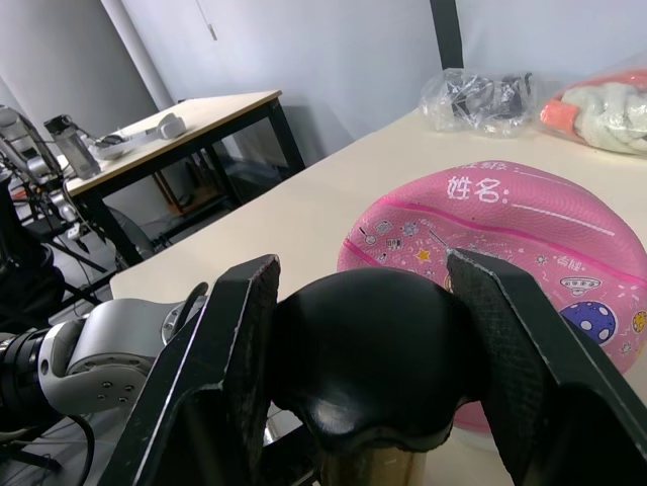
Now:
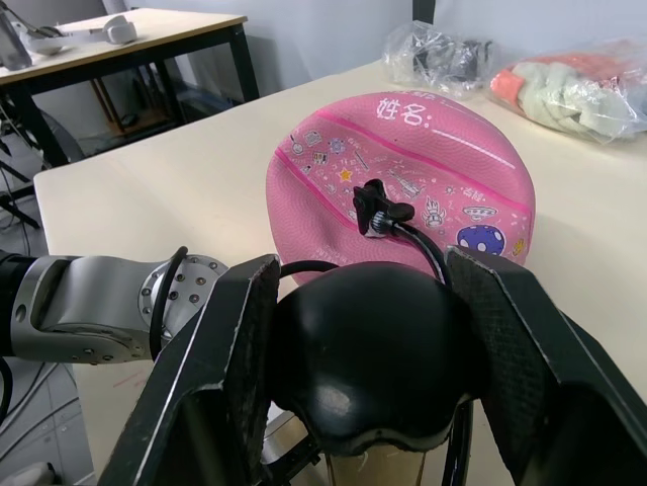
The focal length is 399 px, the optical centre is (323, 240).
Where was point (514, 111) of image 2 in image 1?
[572, 141]
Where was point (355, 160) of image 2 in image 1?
[431, 239]
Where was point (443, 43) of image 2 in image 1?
[480, 84]
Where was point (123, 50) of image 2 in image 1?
[175, 143]
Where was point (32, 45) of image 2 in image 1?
[100, 154]
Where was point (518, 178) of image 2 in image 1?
[623, 244]
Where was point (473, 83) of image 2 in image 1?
[521, 118]
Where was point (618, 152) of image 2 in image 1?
out of view
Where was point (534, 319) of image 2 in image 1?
on the gripper
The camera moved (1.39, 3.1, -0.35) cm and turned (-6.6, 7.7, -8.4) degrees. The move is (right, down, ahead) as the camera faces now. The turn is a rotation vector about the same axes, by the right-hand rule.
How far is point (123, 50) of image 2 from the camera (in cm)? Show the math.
Match in image 1: (175, 143)
Lens distortion: small
Corrected for the turn = (175, 143) rotated by (6.6, -7.7, 8.4) degrees = (124, 58)
Shift in y = 58 - 50 = 8 px, too small to triangulate
Depth by eye: about 112.2 cm
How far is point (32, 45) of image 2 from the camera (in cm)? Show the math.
Match in image 1: (100, 154)
Lens distortion: small
Corrected for the turn = (100, 154) rotated by (6.6, -7.7, 8.4) degrees = (34, 53)
Shift in y = 53 - 45 = 8 px, too small to triangulate
Depth by eye: about 112.2 cm
